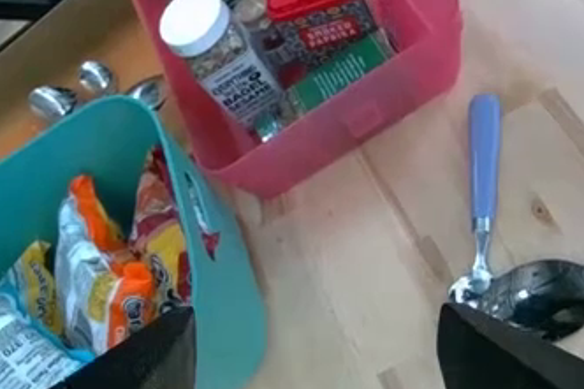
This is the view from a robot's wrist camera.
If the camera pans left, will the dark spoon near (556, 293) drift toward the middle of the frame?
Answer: no
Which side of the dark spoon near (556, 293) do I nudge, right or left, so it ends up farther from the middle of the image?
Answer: left
